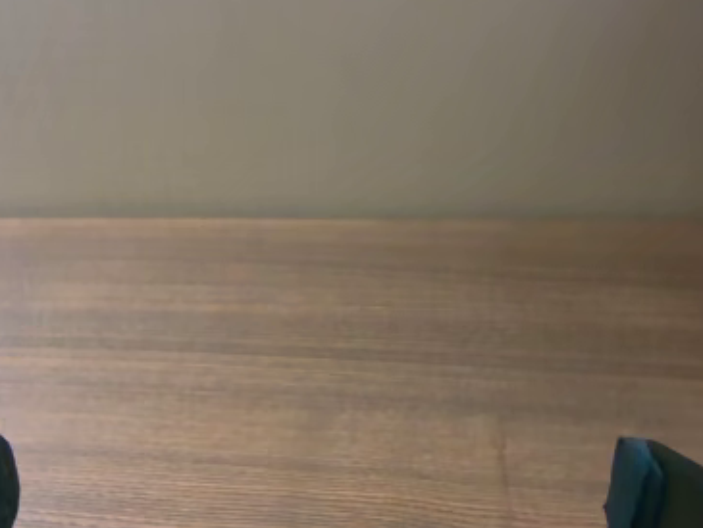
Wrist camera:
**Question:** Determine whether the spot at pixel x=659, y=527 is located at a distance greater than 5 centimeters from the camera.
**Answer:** yep

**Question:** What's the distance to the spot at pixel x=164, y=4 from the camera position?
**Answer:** 55.6 centimeters

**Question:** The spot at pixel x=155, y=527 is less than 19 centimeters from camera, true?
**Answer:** nope

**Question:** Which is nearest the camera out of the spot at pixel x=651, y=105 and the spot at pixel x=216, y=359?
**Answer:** the spot at pixel x=216, y=359

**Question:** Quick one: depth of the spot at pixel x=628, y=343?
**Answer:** 44.1 centimeters

